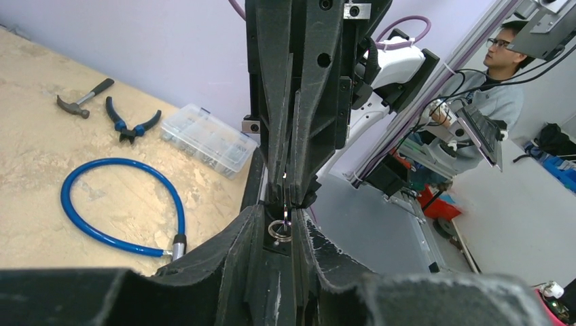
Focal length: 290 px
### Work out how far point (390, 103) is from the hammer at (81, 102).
626 millimeters.

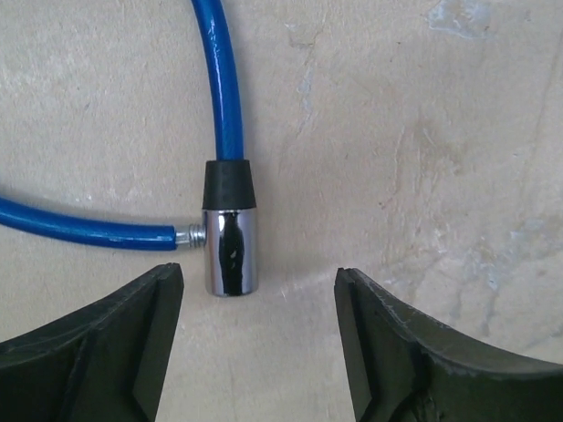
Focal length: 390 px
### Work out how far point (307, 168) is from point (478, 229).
94 millimeters.

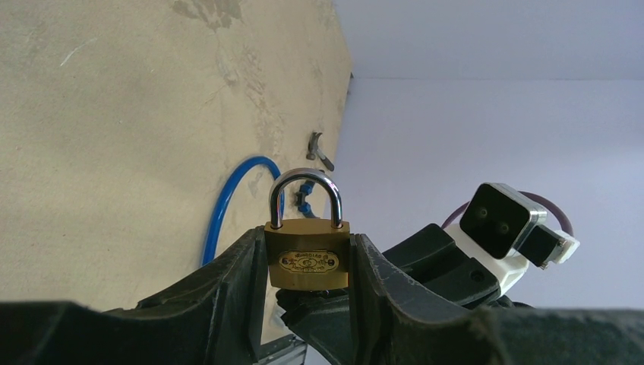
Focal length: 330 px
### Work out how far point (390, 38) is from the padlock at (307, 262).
775 millimeters.

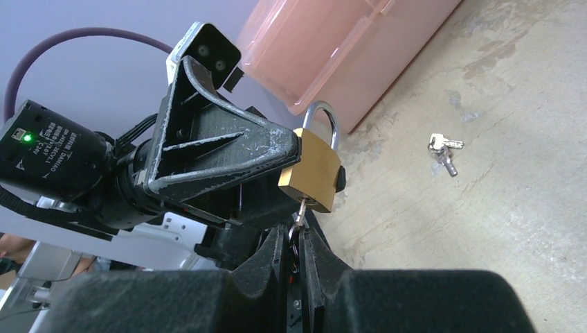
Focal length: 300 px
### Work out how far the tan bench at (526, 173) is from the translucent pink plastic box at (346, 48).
258 millimeters.

